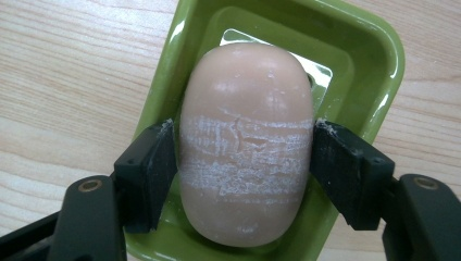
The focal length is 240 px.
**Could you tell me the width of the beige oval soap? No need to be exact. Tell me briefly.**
Measured across, the beige oval soap comes to 5 centimeters.

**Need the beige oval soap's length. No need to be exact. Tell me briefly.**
Along its longest axis, the beige oval soap measures 8 centimeters.

